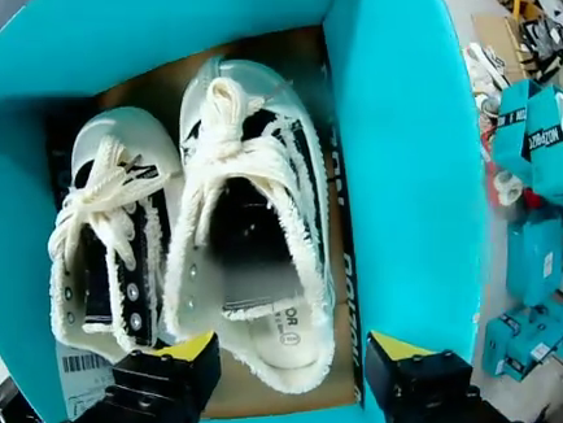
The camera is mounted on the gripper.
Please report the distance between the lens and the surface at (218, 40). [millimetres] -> Estimated at 194 millimetres.
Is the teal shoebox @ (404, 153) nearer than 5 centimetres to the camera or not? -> No
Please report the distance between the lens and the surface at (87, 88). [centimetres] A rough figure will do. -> About 19 centimetres from the camera.
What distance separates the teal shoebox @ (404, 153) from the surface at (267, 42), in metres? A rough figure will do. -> 0.16 metres or so.
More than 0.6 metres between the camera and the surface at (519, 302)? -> Yes
